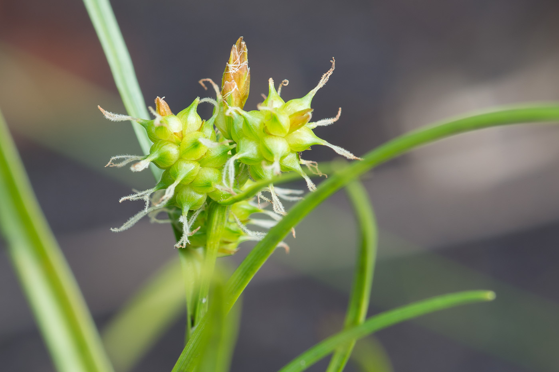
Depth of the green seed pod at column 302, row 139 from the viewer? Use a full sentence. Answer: The range from the camera to the green seed pod at column 302, row 139 is 1.0 in.
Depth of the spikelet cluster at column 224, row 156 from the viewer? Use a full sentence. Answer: The range from the camera to the spikelet cluster at column 224, row 156 is 1.0 in.
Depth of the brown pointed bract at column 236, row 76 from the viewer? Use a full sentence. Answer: The range from the camera to the brown pointed bract at column 236, row 76 is 1.0 in.
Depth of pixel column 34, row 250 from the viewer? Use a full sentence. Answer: The range from the camera to pixel column 34, row 250 is 1.1 in.
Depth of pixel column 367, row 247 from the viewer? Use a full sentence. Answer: The range from the camera to pixel column 367, row 247 is 1.1 in.
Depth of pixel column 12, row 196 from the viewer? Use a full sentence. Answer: The range from the camera to pixel column 12, row 196 is 1.1 in.
